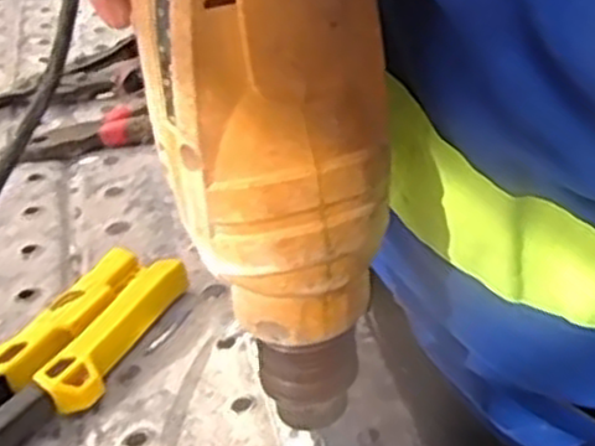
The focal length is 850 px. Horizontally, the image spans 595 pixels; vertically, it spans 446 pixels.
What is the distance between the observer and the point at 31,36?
0.974 metres

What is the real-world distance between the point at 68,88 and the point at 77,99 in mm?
15

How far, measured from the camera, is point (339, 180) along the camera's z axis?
23.7cm

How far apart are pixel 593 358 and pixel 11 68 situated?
0.750m

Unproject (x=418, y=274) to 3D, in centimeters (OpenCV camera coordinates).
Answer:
(4.5, 1.9, 31.4)

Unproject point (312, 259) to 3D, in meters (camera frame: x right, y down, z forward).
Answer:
(0.006, 0.010, 0.243)

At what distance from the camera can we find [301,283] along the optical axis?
248 mm

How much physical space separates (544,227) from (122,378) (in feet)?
0.971

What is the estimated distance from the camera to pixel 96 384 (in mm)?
476

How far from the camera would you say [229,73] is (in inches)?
8.69

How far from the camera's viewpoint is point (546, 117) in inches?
8.88

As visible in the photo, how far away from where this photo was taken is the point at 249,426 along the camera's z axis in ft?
1.466

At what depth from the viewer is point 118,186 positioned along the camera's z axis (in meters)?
0.676

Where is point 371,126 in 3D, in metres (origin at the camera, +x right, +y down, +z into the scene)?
(0.021, -0.027, 0.238)

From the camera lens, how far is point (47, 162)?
71.7 centimetres
